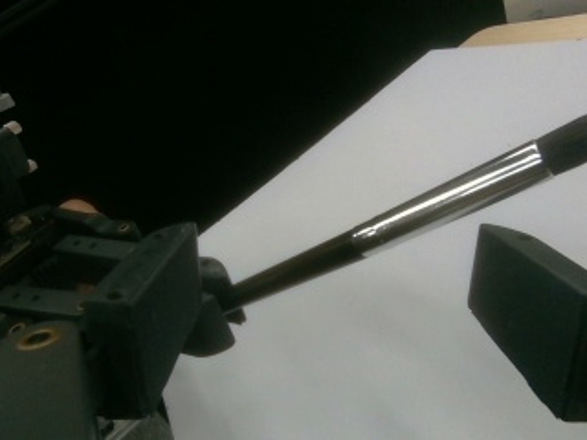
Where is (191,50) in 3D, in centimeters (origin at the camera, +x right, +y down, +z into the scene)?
(-20.4, -34.1, 79.9)

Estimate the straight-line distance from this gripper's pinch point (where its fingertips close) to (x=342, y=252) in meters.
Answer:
0.015

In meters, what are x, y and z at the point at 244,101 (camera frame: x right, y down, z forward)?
(-0.107, -0.260, 0.875)

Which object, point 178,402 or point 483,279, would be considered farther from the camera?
point 178,402

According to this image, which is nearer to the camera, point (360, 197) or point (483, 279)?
point (483, 279)

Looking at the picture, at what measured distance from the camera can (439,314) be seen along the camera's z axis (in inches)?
9.17

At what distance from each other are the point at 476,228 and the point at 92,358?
0.841ft

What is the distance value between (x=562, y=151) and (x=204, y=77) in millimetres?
839

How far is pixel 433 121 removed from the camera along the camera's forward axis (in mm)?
396

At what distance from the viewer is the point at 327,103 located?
971 mm

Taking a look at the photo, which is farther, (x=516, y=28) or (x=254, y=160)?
(x=254, y=160)

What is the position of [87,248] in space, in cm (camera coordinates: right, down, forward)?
(-8.5, 1.2, 16.4)

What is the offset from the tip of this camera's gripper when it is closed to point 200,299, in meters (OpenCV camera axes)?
(-0.038, 0.015, 0.006)

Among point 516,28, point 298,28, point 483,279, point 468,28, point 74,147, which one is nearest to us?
point 483,279

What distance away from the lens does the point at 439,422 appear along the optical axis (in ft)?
0.621

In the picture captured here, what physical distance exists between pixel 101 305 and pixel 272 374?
0.699 ft

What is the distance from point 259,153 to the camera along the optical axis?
923 mm

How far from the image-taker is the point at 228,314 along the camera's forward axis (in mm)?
129

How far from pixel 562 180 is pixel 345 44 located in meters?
0.798

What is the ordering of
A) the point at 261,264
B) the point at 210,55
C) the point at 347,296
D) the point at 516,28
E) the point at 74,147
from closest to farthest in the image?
the point at 347,296
the point at 261,264
the point at 516,28
the point at 74,147
the point at 210,55

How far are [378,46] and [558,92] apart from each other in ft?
2.449

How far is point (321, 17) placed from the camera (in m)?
0.903

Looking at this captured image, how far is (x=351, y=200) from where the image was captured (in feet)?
1.186

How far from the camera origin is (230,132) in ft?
2.886

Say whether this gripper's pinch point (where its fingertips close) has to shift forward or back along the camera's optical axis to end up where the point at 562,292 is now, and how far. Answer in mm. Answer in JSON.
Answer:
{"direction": "back", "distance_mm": 41}

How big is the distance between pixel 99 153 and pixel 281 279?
777mm

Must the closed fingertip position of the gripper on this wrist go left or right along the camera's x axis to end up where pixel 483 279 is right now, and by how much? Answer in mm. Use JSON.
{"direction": "right", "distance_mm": 37}
